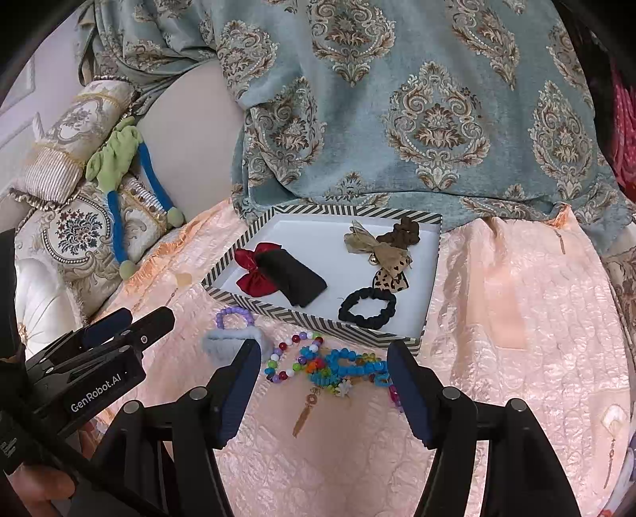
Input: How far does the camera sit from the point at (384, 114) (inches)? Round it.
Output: 15 in
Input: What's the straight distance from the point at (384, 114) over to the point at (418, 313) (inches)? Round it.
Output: 15 in
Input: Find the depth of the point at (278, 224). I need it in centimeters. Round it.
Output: 50 cm
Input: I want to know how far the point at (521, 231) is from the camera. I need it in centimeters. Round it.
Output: 31 cm
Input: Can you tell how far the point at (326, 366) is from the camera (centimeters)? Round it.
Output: 25 cm
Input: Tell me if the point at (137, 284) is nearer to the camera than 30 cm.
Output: no
